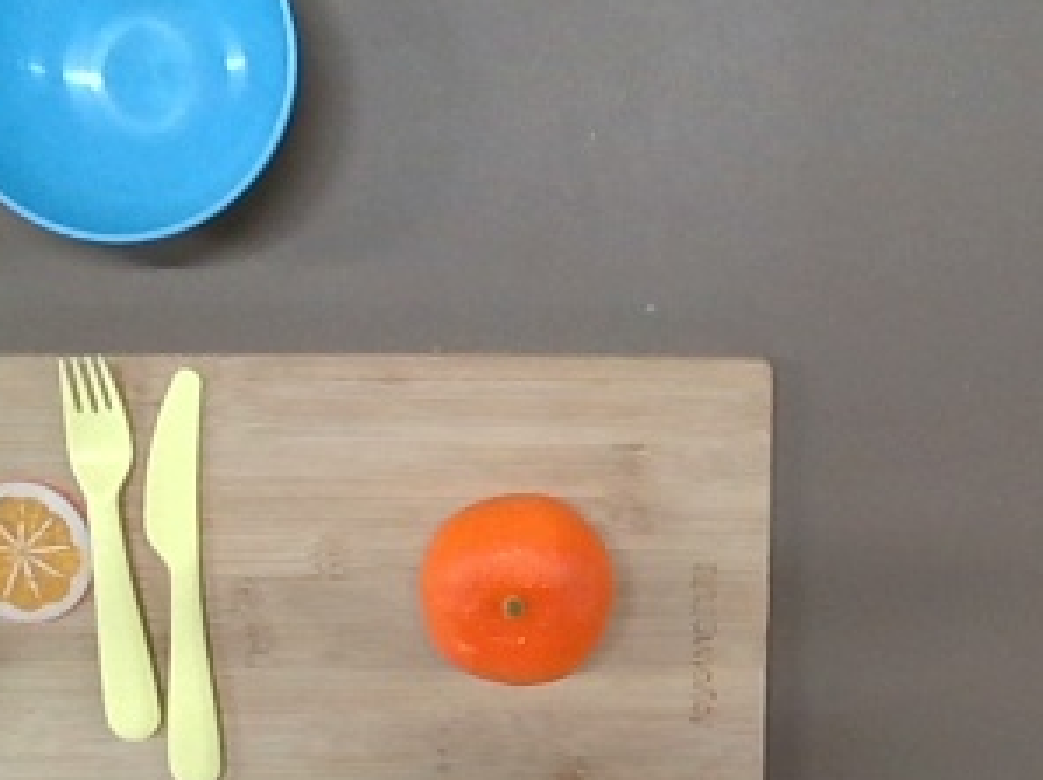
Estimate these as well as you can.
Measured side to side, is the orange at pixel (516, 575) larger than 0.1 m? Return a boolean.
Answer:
False
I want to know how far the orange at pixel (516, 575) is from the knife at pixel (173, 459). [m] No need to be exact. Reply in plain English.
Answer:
About 0.15 m, straight-line.
